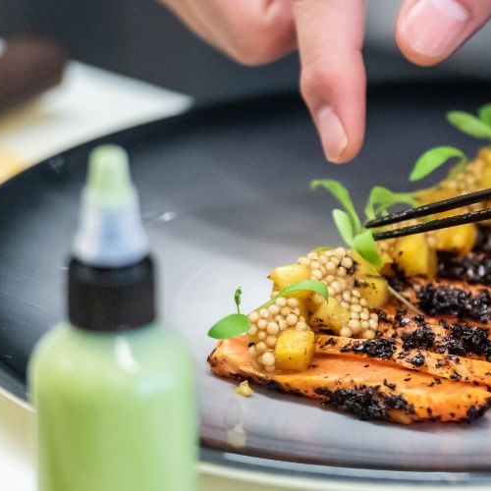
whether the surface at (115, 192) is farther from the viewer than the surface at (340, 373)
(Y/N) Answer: N.
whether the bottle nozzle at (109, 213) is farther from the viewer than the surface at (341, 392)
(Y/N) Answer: N.
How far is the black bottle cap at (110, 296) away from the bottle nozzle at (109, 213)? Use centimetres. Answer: 2.4 centimetres.
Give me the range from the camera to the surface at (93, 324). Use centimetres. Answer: 44.0 centimetres.
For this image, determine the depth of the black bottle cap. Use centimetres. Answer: 43.7 centimetres.
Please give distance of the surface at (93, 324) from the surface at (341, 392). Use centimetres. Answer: 18.0 centimetres.
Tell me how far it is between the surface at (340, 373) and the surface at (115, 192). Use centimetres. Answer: 21.2 centimetres.
